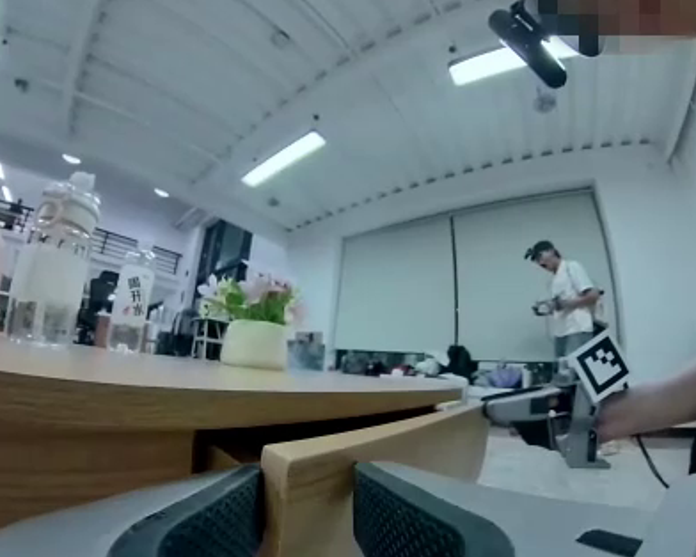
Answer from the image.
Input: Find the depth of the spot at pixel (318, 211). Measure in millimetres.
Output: 4376 mm
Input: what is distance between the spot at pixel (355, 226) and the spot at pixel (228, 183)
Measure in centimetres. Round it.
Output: 197 cm
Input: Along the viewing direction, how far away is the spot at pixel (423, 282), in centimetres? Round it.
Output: 356 cm
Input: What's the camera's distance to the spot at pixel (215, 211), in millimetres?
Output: 3832 mm
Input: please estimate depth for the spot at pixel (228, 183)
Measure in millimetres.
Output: 3605 mm
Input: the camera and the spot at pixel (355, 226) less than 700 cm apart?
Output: yes
